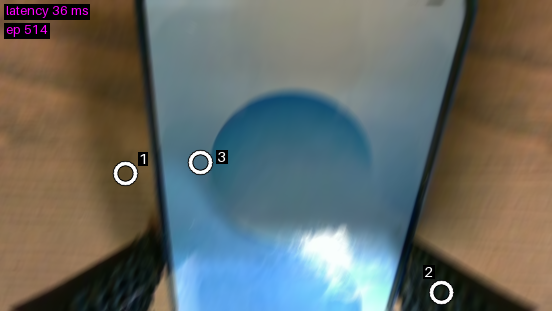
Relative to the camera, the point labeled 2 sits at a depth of 2.9 in.
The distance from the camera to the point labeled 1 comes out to 3.4 in.
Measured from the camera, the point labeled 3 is 3.0 in away.
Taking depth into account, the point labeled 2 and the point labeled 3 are 2.9 in apart.
